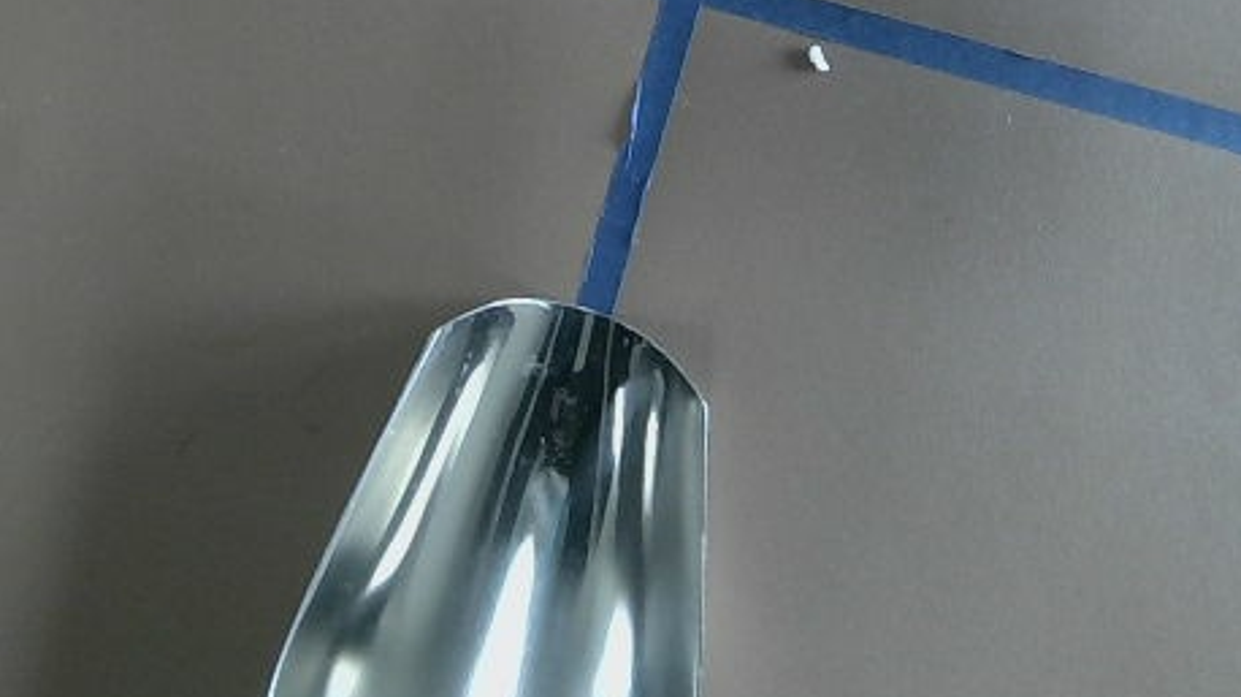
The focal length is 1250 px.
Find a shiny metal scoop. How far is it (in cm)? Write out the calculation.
Pixel: (486, 676)
Edges: (317, 570), (701, 581)
Apparent size = sqrt((701 - 317)^2 + (581 - 570)^2) = 384 px
True size ≈ 9.2 cm
Depth = focal length * true size / apparent size = 1250 * 9.2 / 384 = 29.9 cm
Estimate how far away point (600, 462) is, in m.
0.305
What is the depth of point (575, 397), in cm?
30.8
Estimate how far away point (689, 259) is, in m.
0.322
